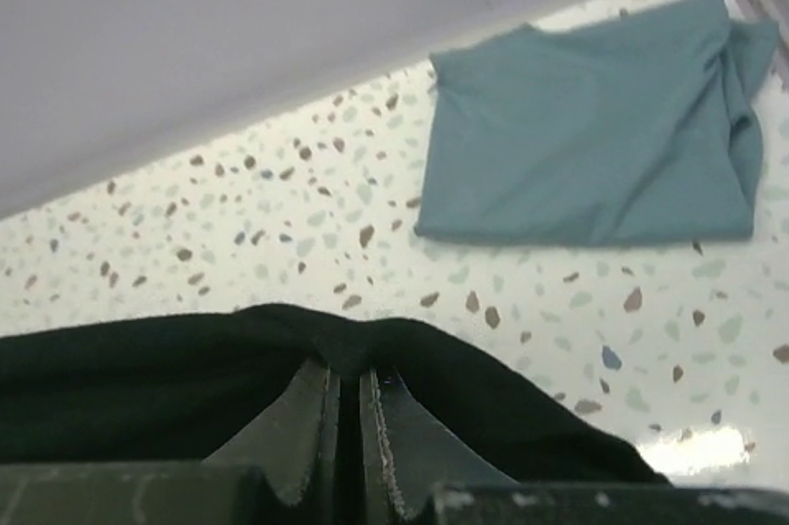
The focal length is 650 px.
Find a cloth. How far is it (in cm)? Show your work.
Position in the image: (604, 134)
Opposite edges: (434, 118), (756, 118)
Apparent size = 756 - 434 = 322 px
Physical size ~ 27.8 cm
Depth = focal length * physical size / apparent size = 650 * 27.8 / 322 = 56.1 cm
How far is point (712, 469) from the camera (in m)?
0.462
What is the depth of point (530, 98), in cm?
60.8
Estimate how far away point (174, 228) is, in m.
0.753
